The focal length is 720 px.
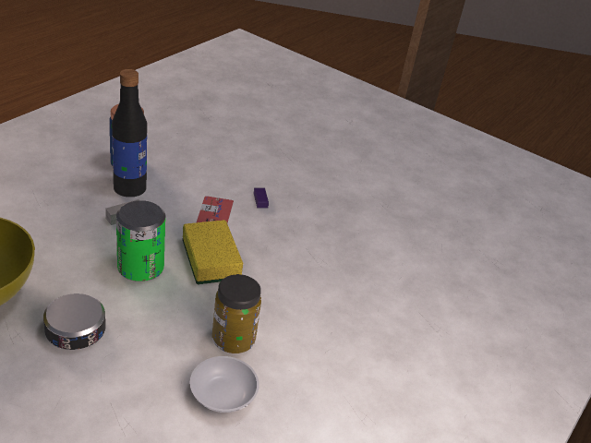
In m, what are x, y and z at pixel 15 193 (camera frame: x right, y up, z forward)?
(-0.496, 0.050, 1.249)

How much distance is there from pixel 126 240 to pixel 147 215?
48 mm

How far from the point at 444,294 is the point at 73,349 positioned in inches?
23.39

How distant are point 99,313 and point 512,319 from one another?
647 millimetres

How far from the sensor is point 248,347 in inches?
40.40

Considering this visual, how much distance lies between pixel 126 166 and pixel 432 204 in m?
0.582

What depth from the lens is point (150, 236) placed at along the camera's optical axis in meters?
1.063

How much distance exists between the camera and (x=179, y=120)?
151.9 cm

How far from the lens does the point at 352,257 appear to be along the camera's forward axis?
123.7 cm

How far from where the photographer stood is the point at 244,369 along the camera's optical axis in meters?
0.986

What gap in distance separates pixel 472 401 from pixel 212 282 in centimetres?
42.6

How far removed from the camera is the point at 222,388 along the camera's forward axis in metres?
0.972

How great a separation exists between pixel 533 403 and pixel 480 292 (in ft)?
0.747

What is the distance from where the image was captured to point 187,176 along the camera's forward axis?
4.460 feet

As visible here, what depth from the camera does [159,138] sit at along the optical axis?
57.13 inches

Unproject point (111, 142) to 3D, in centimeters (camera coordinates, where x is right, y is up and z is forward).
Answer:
(-34.1, 14.6, 131.4)

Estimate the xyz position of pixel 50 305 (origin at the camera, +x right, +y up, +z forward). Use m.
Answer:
(-0.348, -0.119, 1.005)

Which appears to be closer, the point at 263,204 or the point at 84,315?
the point at 84,315

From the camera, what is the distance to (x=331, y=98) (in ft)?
5.538
